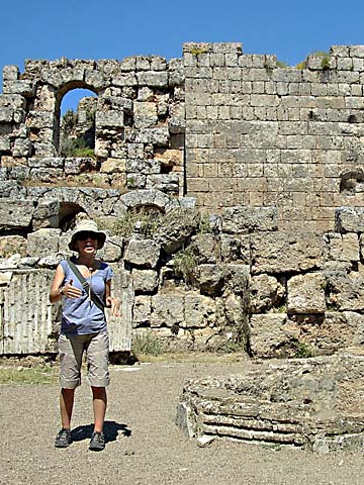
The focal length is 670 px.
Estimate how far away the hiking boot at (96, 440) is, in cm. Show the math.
Opposite edges: (97, 431), (97, 451)
Physical span ≈ 15.2 cm
Span in pixels = 451 - 431 = 20 px
Depth = focal length * physical span / span in pixels = 670 * 15.2 / 20 = 509.2 cm
